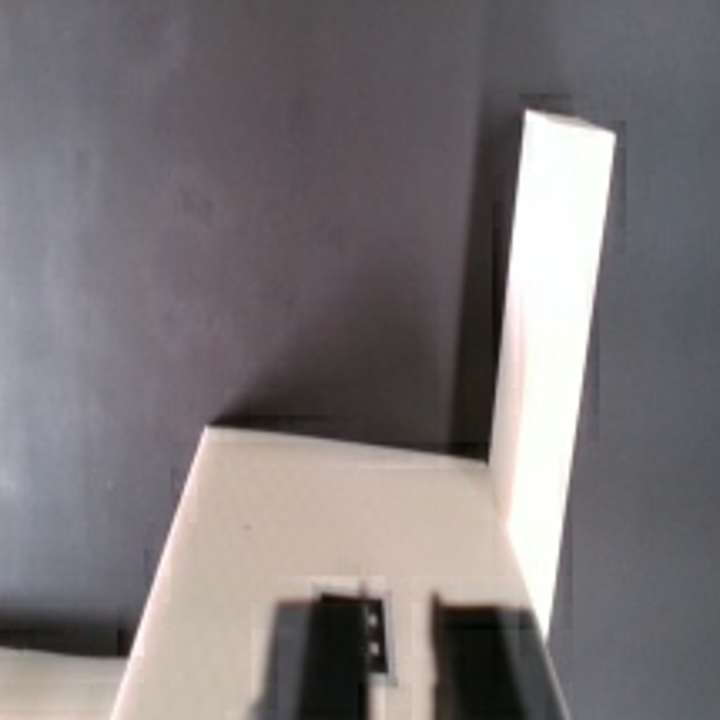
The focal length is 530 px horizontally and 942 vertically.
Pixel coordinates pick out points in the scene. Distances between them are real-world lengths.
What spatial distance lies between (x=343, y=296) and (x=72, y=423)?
0.380 feet

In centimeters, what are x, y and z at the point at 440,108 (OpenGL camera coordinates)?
(3.1, 5.4, -20.1)

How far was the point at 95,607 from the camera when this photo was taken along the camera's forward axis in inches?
9.30

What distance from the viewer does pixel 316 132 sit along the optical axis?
20.0 centimetres

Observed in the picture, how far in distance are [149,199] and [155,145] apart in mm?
12

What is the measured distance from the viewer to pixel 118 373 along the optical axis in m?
0.216

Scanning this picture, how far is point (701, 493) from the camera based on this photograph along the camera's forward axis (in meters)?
0.237

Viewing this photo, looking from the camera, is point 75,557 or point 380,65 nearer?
point 380,65

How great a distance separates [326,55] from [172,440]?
0.109 m

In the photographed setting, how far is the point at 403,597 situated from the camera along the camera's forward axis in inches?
5.87

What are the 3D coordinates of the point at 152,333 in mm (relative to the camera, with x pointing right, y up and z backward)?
(-83, 6, -214)

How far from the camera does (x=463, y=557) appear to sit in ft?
0.593

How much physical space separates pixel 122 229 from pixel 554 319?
0.533 feet

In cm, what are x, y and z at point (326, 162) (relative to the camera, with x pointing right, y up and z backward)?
(-1.3, 4.3, -20.3)

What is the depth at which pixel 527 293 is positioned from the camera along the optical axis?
0.191 metres

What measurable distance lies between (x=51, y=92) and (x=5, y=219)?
1.37 inches

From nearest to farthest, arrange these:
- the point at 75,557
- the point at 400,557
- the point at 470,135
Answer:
1. the point at 400,557
2. the point at 470,135
3. the point at 75,557

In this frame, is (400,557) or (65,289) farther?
(65,289)

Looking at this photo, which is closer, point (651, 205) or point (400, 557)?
point (400, 557)

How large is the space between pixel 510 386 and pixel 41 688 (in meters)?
0.211

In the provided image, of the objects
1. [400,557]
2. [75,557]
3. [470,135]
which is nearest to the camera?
[400,557]

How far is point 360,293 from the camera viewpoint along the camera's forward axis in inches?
8.38

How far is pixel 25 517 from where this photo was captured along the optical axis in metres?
0.227
